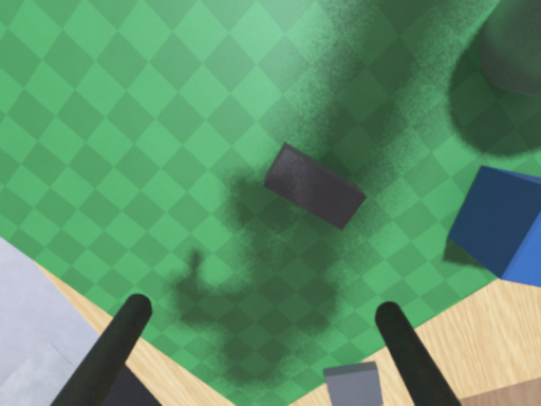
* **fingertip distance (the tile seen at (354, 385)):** 0.221 m.
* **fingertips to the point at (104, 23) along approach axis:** 0.113 m.
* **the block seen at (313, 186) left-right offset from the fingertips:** Right: 0.030 m.
